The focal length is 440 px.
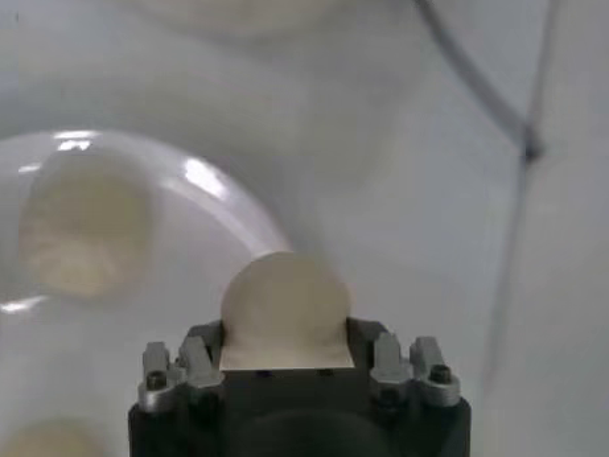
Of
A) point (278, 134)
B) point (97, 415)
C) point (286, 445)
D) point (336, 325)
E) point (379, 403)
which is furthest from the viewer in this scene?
point (278, 134)

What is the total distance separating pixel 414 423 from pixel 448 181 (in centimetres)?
29.9

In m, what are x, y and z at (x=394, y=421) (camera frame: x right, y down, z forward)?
(0.029, 0.062, 0.141)

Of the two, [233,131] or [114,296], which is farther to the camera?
[233,131]

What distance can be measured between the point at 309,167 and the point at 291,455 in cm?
27.1

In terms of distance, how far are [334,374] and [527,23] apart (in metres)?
0.427

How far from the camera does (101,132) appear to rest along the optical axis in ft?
0.945

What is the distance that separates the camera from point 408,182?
39.2 centimetres

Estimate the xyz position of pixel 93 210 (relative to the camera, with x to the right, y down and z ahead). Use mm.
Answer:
(-138, -12, 275)

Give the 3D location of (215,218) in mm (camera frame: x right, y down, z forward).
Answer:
(-66, -7, 319)

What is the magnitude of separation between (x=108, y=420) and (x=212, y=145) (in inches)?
8.58

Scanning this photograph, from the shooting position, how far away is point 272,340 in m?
0.224

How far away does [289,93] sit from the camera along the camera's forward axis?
36.1cm

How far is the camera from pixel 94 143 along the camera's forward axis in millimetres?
287

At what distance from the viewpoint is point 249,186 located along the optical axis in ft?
1.136

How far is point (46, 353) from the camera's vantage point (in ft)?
0.955

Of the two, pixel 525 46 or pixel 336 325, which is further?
pixel 525 46

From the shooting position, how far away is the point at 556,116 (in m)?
0.447

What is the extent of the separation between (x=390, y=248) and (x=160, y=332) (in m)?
0.202

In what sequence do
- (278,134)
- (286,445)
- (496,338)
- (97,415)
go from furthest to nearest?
(496,338)
(278,134)
(97,415)
(286,445)

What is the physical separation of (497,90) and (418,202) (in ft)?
0.456

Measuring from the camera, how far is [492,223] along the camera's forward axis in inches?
16.47

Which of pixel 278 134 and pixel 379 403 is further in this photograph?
pixel 278 134
